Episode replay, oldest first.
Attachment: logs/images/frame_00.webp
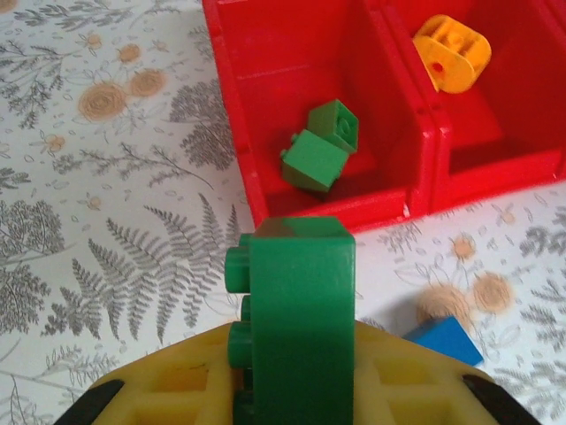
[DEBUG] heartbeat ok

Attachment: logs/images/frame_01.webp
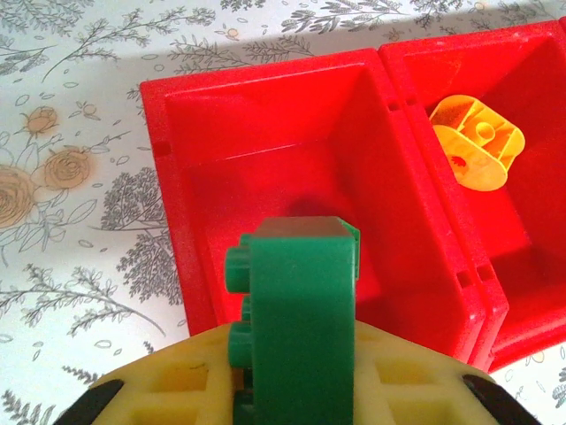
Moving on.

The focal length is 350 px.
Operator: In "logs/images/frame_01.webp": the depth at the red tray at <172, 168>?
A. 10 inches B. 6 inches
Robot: B
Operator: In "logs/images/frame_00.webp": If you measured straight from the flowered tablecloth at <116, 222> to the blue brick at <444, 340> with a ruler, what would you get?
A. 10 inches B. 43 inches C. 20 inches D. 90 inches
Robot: A
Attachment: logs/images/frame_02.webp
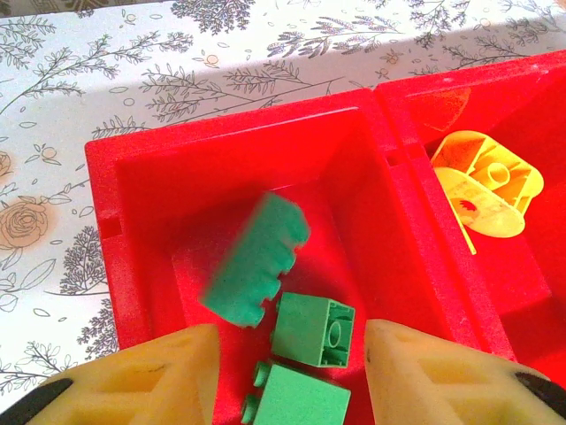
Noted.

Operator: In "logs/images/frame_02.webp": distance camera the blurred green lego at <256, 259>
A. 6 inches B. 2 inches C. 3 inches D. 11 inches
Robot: A
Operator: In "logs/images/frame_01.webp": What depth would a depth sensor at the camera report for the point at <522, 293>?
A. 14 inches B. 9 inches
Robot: B
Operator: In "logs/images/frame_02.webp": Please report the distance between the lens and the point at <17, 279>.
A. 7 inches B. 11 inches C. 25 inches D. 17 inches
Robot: A
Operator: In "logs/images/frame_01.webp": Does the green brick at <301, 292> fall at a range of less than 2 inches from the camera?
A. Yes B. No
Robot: B
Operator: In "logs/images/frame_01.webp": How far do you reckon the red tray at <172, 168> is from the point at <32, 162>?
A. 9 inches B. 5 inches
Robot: B
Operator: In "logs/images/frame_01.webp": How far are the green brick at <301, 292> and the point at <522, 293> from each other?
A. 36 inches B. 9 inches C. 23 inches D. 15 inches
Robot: B
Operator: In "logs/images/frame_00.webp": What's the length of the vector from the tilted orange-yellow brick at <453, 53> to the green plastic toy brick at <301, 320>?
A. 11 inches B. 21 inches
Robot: A
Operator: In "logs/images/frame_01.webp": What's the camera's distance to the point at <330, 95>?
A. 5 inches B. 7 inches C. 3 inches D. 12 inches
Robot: B
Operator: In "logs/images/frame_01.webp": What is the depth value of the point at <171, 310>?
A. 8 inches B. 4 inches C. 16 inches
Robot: A
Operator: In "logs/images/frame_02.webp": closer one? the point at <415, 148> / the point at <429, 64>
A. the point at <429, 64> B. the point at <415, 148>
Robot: B
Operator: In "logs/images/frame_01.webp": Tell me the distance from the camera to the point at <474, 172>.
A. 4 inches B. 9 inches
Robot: B
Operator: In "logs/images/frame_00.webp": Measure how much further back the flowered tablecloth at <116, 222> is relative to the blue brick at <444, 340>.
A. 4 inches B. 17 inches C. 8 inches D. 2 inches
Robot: D
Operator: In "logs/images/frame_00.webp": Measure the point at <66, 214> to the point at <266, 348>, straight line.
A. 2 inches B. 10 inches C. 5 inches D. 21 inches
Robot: B
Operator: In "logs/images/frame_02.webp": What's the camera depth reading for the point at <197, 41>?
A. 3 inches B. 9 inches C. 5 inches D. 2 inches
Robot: B
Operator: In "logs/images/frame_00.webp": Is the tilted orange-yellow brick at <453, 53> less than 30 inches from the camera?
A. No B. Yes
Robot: B
